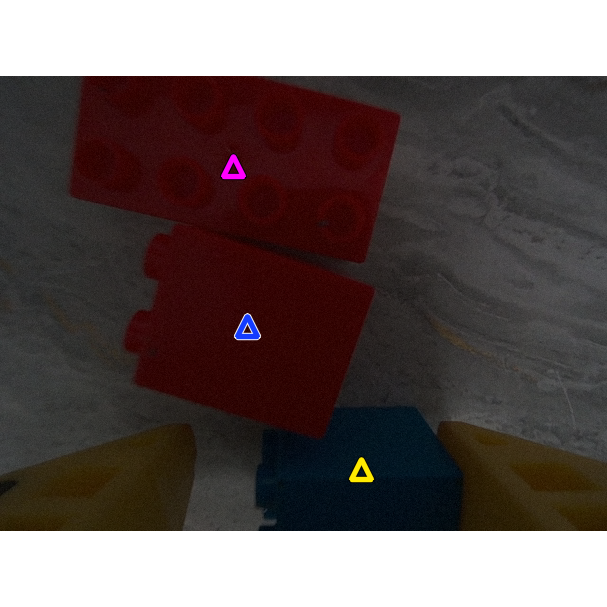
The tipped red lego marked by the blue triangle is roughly 0.038 m across.
